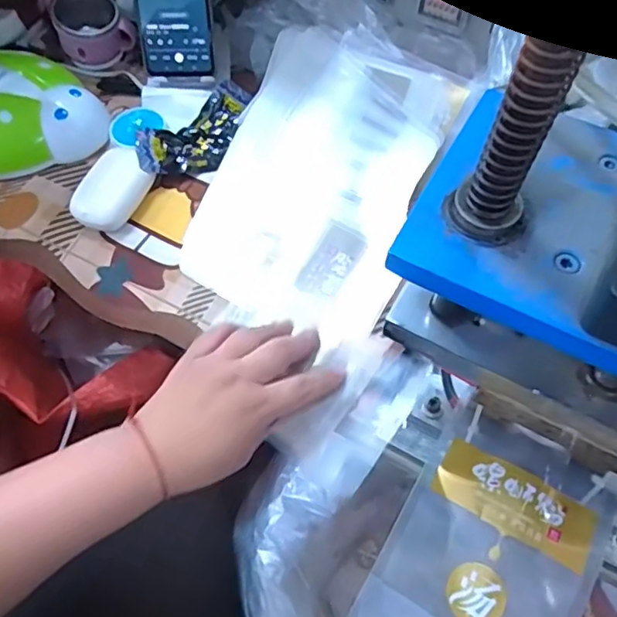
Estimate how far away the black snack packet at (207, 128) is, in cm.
58.3
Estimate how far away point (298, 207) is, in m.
0.523
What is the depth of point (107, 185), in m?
0.532
